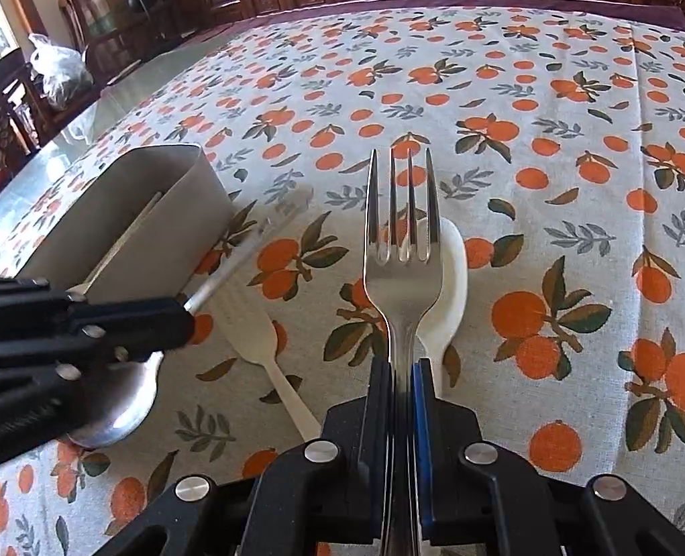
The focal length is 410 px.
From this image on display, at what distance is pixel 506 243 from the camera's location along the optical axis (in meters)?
0.20

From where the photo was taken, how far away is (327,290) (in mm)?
216

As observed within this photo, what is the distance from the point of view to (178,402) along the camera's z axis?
19.8 centimetres

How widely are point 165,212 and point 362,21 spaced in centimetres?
49.1

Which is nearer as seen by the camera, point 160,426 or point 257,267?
point 160,426

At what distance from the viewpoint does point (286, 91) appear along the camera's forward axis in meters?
0.42

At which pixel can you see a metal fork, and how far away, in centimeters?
(402, 254), 14.6 centimeters

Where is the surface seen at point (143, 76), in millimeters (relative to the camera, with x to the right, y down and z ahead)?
(-465, -444, 779)

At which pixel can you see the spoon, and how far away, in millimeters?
(117, 408), 153 millimeters

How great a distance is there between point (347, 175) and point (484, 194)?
0.318 ft

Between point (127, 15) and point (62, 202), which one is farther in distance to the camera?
point (127, 15)

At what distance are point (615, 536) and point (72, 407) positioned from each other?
5.34 inches

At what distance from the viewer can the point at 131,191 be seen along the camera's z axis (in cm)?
31.7

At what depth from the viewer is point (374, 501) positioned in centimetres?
6.9

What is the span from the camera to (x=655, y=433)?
4.68 inches

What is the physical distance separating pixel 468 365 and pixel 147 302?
14.0cm

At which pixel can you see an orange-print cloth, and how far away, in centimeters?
[671, 220], 17.6 centimeters

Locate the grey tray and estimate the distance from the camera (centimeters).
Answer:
[147,241], 22.1 centimeters

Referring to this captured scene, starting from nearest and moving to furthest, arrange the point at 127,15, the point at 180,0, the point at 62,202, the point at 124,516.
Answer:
1. the point at 124,516
2. the point at 62,202
3. the point at 127,15
4. the point at 180,0

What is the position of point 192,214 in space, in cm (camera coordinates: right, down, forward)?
(-9.5, -3.9, 24.7)

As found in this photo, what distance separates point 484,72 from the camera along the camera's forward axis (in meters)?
0.34
